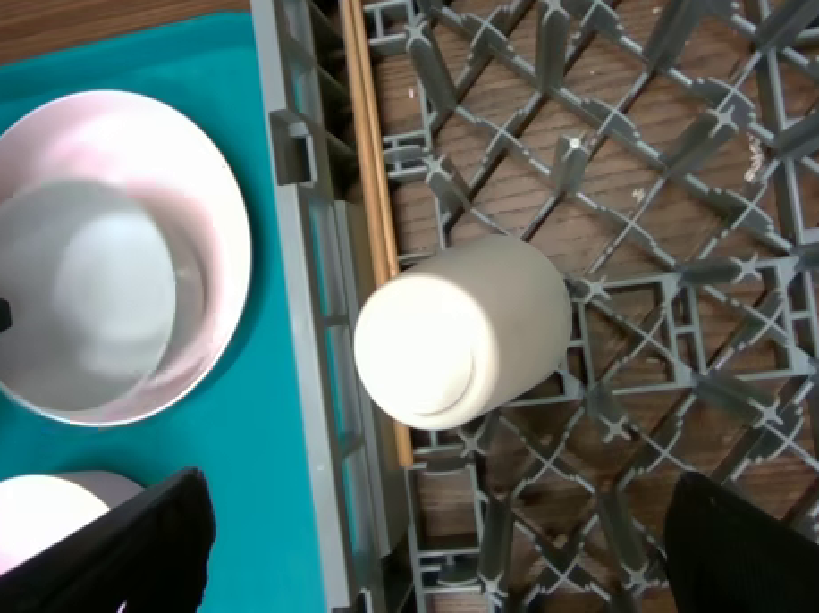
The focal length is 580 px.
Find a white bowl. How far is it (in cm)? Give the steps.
Position in the image: (74, 261)
Endpoints: (73, 183), (73, 420)
Apparent size = 420 − 183 = 237 px
Actual size ≈ 13.2 cm
Depth = focal length × actual size / apparent size = 580 × 13.2 / 237 = 32.3 cm
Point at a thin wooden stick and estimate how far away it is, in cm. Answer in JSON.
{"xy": [372, 168], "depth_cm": 28.8}
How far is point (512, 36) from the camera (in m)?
0.302
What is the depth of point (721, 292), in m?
0.275
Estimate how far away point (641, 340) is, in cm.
27.4
